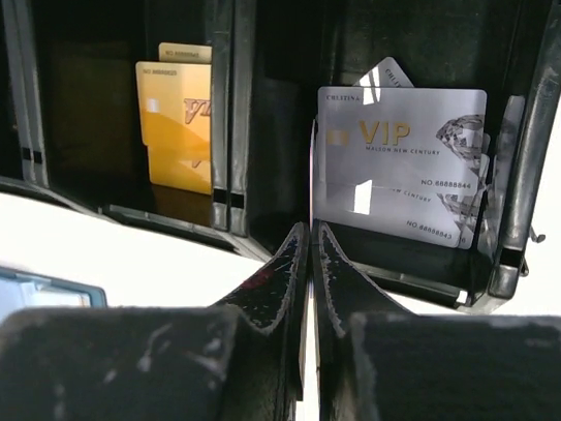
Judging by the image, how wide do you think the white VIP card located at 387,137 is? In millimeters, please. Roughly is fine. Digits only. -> 52
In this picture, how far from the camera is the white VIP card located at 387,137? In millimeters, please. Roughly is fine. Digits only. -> 213
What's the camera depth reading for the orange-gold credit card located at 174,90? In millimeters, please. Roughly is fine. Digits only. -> 251
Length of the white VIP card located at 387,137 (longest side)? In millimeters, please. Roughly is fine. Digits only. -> 84
